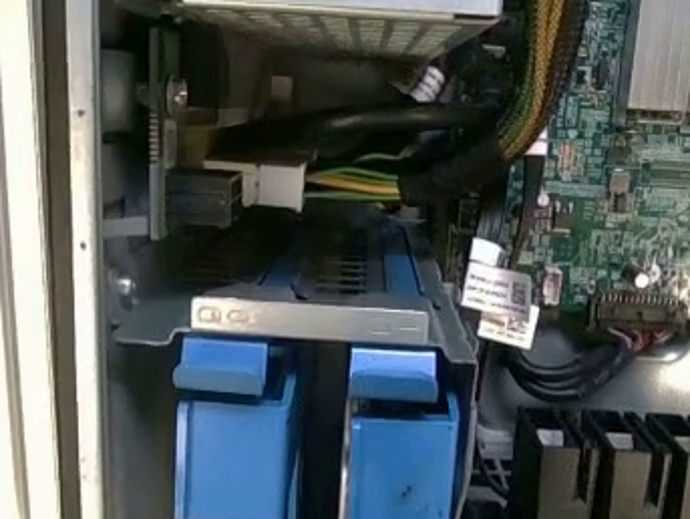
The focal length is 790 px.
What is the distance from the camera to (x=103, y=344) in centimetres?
13.5

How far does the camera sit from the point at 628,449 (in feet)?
0.71

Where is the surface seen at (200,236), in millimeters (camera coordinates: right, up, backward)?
(-35, 5, -191)

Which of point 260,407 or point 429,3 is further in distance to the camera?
point 260,407

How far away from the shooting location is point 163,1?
0.13 metres

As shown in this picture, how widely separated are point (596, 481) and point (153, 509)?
12.1 cm

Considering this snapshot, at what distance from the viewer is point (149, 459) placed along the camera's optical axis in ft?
0.56

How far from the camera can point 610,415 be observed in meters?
0.24

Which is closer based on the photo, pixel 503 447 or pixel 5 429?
pixel 503 447

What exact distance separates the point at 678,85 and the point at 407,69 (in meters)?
0.09

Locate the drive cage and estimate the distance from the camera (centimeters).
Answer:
(292, 316), 14.6 centimeters

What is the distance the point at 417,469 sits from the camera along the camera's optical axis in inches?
5.95

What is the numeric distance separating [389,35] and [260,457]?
8.7 centimetres

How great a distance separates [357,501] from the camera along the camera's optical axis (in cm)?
15.2

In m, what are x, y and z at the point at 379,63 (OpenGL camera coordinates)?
(0.011, 0.066, -0.270)

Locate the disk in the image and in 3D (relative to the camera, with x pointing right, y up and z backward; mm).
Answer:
(403, 469), at (11, -41, -151)

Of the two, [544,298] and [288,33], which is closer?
[288,33]

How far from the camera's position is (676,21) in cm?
25.5

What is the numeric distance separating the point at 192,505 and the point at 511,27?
17.7 cm
